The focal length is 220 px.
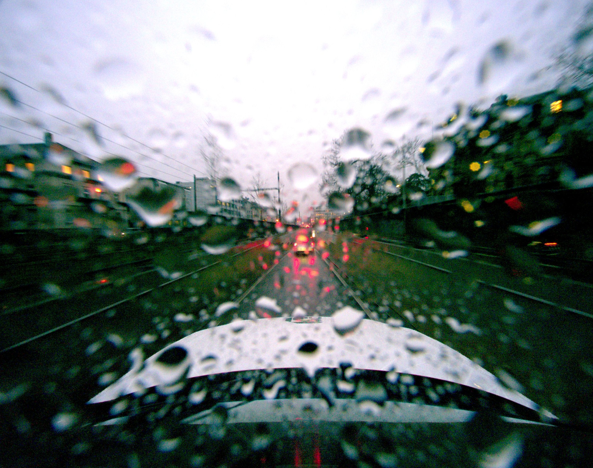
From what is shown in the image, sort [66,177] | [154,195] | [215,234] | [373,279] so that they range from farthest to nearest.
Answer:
[154,195]
[66,177]
[373,279]
[215,234]

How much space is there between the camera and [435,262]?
14.0 feet

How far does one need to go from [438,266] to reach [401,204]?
63.4 feet

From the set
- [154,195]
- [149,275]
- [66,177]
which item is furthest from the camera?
[154,195]

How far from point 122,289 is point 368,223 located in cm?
864

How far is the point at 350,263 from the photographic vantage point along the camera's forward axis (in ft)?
36.7

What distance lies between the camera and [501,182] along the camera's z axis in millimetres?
32611

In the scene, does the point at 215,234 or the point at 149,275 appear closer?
the point at 149,275

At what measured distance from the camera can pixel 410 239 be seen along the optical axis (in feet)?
19.3

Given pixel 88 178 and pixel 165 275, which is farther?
pixel 88 178

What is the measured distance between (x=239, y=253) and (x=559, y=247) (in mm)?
9546

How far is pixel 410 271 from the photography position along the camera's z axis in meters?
5.36

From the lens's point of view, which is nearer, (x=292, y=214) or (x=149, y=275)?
(x=149, y=275)

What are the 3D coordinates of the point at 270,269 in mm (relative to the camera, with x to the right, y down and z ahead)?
(-1305, 1589, 9554)

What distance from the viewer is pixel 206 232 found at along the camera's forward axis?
583 cm

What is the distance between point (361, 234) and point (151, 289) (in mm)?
9140

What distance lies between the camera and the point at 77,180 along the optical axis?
1417 inches

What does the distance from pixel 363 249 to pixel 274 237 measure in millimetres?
8851

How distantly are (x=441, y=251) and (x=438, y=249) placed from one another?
0.96 ft

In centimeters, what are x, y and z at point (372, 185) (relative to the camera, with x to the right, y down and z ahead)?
(1457, -939, 4506)

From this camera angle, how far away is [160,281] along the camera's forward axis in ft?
11.6

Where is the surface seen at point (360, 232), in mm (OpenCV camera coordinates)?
(2916, 1, 10848)

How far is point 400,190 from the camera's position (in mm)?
23182
